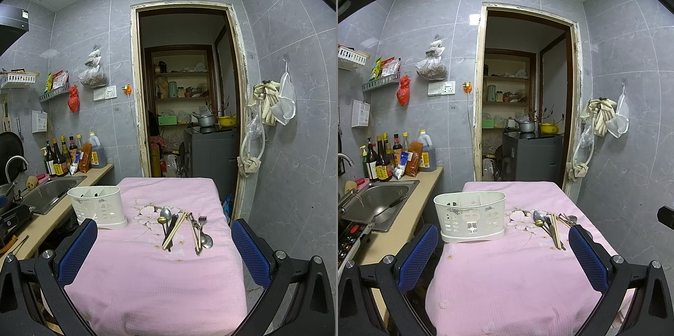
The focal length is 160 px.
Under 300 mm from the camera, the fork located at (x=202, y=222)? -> no
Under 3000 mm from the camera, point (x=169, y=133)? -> yes
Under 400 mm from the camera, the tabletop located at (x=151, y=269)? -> yes
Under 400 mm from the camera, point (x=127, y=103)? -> no
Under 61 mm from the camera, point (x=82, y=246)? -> no
